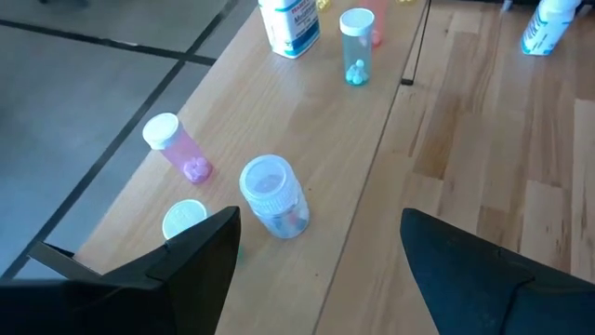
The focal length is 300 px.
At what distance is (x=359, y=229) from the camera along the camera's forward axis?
1.182 feet

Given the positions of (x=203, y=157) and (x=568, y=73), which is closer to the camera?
(x=203, y=157)

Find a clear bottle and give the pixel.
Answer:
(272, 194)

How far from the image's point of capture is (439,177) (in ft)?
1.23

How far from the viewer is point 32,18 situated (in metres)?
2.66

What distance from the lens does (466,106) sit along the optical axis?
419 millimetres

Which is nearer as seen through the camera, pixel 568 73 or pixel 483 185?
pixel 483 185

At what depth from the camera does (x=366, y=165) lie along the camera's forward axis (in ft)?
0.76

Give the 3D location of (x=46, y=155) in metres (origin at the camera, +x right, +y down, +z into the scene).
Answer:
(-1.507, -0.085, 1.769)

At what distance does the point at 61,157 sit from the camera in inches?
68.44

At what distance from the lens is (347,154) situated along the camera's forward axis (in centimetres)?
24.1

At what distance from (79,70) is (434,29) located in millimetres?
2499

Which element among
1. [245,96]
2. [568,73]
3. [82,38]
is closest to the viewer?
[245,96]

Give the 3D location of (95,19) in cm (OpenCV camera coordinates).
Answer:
(-170.2, -125.8, 247.9)

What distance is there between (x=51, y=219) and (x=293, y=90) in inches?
71.57

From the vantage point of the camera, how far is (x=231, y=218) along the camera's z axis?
94mm

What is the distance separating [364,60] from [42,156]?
7.191 feet

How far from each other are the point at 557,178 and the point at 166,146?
1.372 feet
